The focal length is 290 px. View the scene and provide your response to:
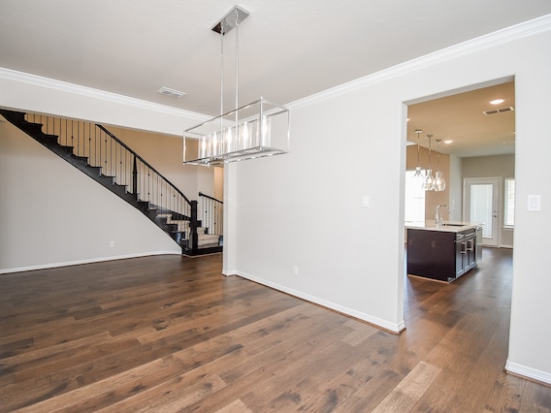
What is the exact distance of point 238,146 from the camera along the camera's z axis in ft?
7.39

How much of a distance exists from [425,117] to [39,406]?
5.64m

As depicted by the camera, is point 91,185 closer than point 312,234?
No

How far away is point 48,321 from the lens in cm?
308

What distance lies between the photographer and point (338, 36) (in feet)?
7.96

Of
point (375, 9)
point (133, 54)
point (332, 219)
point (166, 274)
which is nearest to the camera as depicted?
point (375, 9)

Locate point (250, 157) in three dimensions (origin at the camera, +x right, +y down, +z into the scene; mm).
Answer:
(-198, -385, 2292)

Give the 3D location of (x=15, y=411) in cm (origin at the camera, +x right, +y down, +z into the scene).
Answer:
(-164, 129, 177)

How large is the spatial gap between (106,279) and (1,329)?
188 centimetres

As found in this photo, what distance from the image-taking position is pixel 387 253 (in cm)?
315

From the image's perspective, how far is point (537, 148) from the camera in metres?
2.29

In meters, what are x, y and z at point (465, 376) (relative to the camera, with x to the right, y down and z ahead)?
(1.46, 1.32, 2.34)

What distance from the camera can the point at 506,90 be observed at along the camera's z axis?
362 cm

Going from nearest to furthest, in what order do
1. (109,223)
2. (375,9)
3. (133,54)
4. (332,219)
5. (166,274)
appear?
(375,9) < (133,54) < (332,219) < (166,274) < (109,223)

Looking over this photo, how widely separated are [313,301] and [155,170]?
4978mm

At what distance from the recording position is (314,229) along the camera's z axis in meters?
3.86

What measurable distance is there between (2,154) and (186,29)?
15.9ft

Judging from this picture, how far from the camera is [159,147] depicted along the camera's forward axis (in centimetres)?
695

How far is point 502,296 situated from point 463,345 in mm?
2055

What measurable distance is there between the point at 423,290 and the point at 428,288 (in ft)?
0.56

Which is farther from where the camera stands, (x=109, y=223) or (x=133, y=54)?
(x=109, y=223)

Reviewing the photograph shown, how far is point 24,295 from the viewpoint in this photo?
3.86 meters

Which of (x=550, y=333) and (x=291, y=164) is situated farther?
(x=291, y=164)
